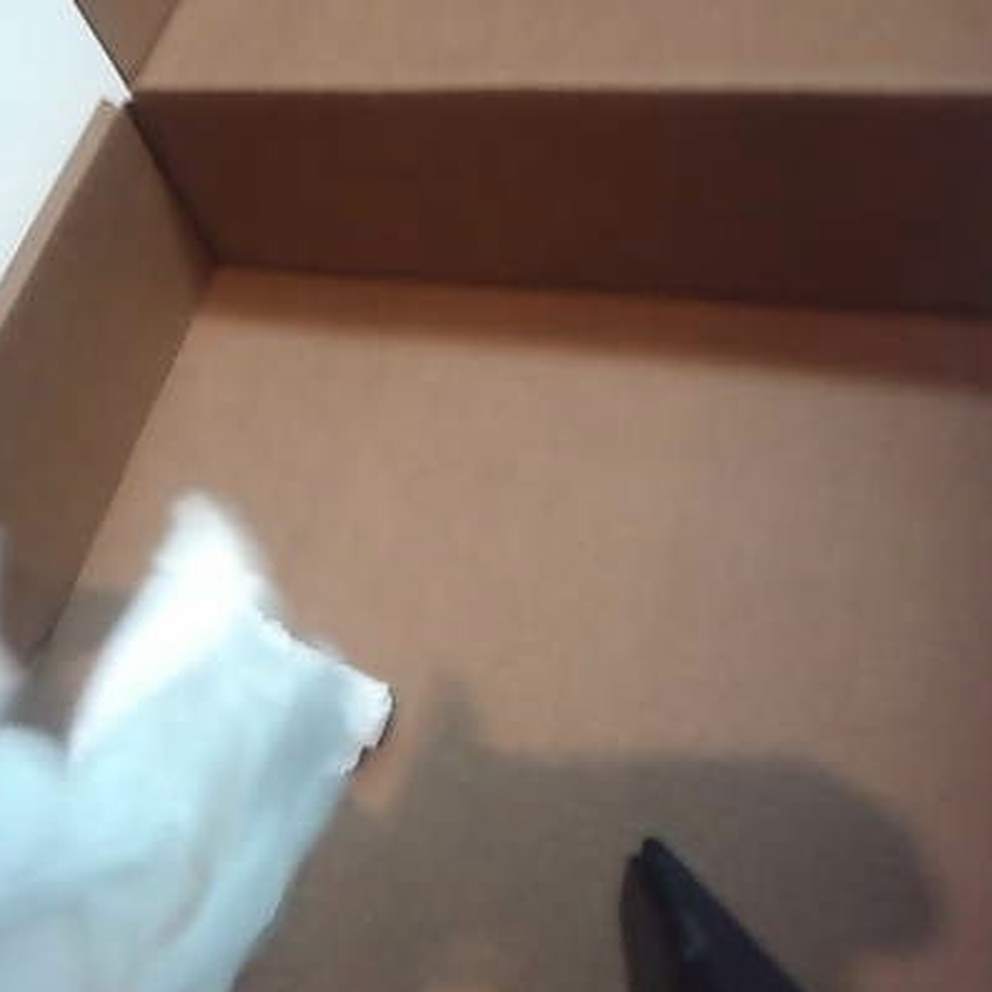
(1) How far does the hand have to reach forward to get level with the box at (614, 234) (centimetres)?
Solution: 17.4 cm
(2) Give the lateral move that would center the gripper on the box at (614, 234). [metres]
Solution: Right by 0.062 m
